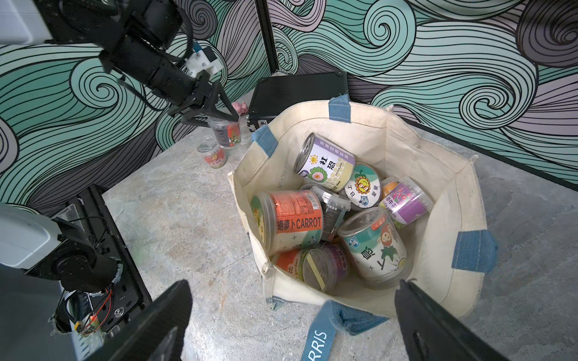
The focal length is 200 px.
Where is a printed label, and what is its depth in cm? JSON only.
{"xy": [328, 167], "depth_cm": 33.1}
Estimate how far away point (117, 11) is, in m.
0.27
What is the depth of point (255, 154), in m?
0.28
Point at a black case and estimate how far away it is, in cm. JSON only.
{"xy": [280, 92], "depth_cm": 63.1}
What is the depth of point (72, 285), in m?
0.35
